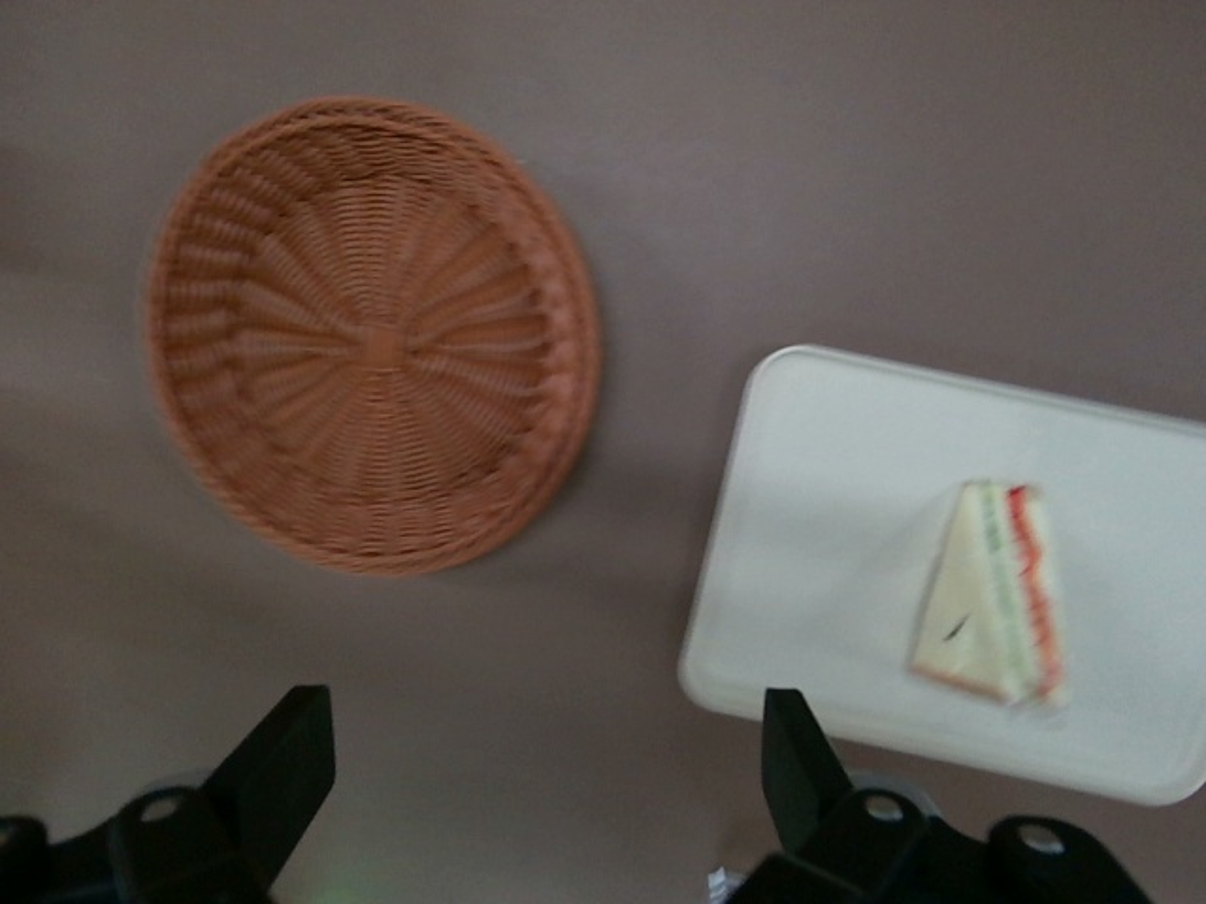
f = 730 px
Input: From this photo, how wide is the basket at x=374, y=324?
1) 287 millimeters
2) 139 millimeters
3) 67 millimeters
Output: 1
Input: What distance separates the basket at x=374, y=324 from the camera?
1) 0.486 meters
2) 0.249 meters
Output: 1
